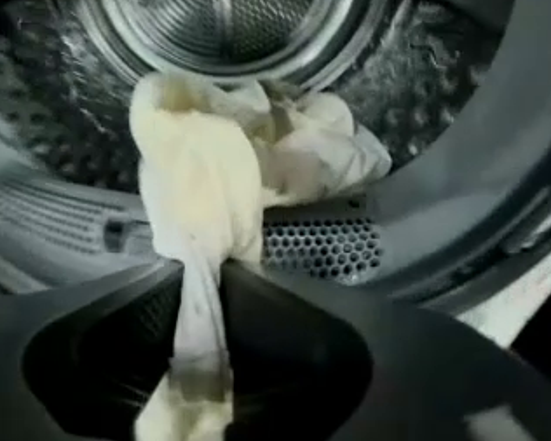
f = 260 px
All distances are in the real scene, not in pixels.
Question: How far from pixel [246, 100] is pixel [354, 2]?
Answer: around 36.3 centimeters

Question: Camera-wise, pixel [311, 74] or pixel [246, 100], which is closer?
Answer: pixel [246, 100]

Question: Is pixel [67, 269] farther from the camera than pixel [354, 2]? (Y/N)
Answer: N

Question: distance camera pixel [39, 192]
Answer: around 15.6 centimeters

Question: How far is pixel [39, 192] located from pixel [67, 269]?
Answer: around 6.5 centimeters

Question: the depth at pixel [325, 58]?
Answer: around 41.6 centimeters

